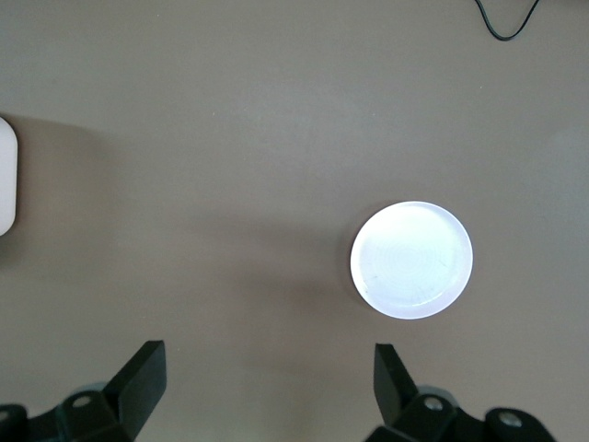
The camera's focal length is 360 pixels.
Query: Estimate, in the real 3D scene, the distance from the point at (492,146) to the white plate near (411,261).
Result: The white plate near (411,261) lies at a distance from the point at (492,146) of about 8.3 in.
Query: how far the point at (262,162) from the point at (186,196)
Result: The point at (262,162) and the point at (186,196) are 5.2 in apart.
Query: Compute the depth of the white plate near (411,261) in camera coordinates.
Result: The white plate near (411,261) lies at roughly 22.0 in from the camera.
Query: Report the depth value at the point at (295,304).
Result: From the lens, the point at (295,304) is about 22.8 in away.
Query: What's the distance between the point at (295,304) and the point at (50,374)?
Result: The segment joining the point at (295,304) and the point at (50,374) has a length of 17.7 in.
